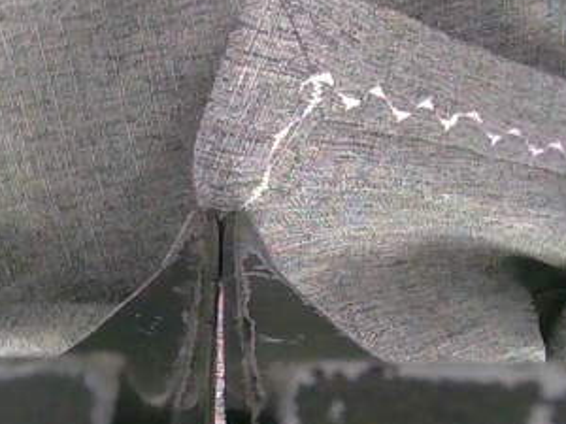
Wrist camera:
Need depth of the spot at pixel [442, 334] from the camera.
~22.2 centimeters.

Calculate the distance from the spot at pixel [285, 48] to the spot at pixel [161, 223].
~5.5 centimeters.

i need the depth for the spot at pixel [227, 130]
~17.0 centimeters.

